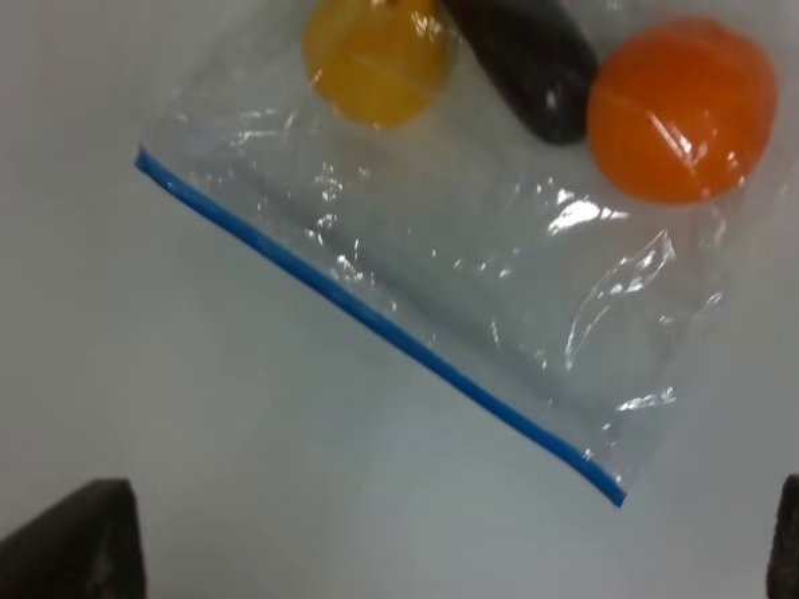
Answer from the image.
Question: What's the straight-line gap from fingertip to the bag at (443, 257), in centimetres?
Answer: 30.1

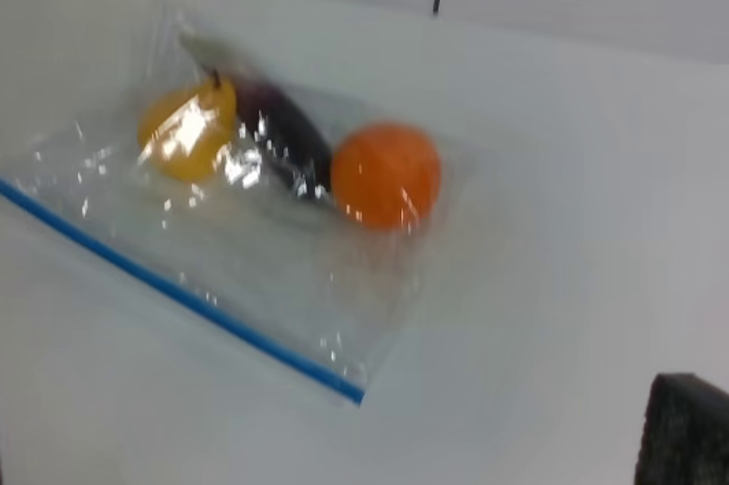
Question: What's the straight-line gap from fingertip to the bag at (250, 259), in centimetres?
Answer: 43.9

